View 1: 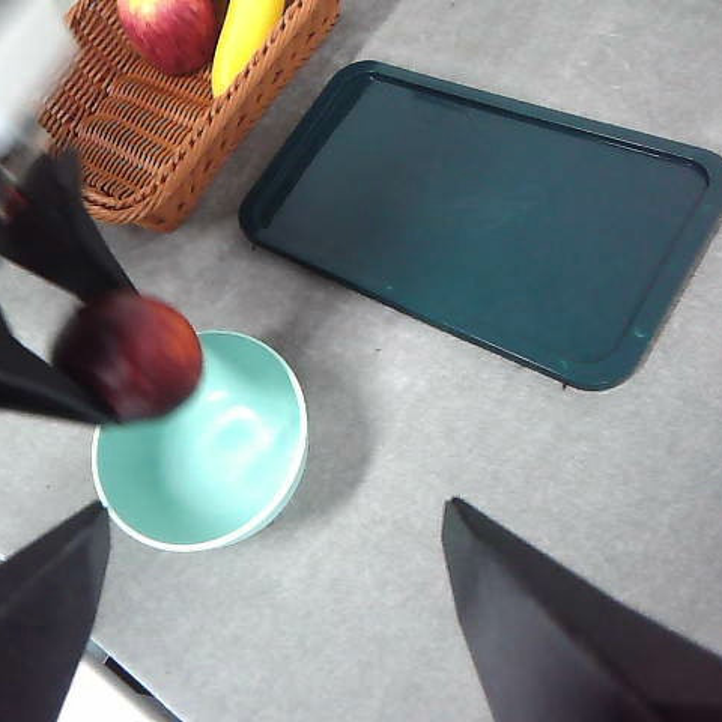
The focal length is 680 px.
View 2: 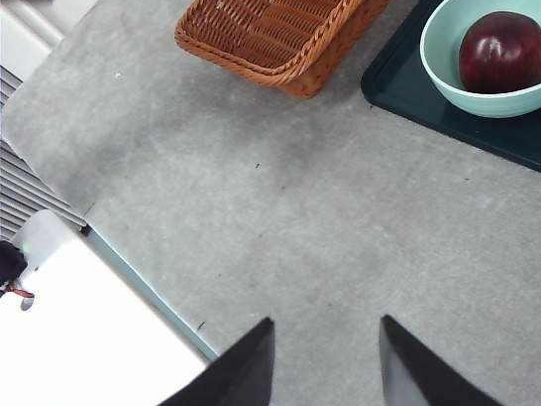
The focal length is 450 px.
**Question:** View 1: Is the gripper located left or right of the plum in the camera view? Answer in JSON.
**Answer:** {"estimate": "right"}

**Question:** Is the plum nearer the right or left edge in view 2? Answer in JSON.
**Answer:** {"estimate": "right"}

